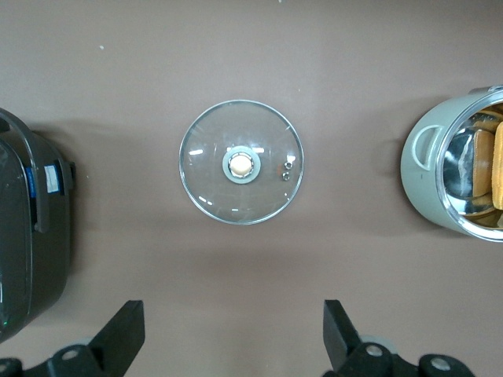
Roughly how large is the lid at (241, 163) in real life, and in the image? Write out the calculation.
Actual size ~ 23.9 cm
Edges: (241, 100), (241, 224)
Apparent size = 224 - 100 = 124 px
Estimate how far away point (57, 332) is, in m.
0.64
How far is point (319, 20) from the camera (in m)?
0.56
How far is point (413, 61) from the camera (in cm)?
56.4
